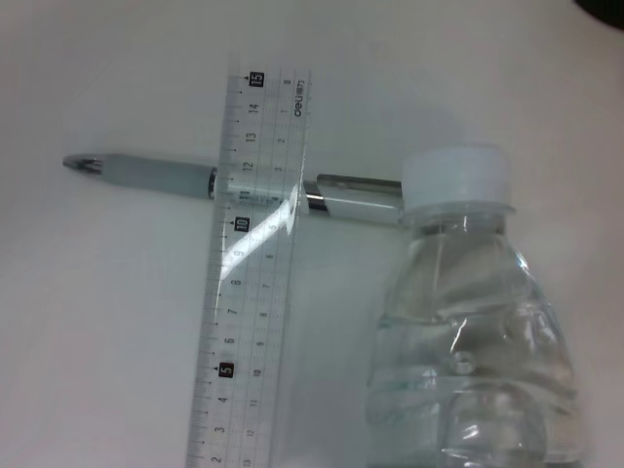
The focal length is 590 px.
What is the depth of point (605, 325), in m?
0.198
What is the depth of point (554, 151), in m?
0.206
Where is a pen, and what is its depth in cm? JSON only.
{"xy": [373, 200], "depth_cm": 19.9}
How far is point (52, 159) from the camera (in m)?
0.216
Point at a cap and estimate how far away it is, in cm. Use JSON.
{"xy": [460, 175], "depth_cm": 18.2}
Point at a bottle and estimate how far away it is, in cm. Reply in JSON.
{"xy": [471, 382], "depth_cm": 16.8}
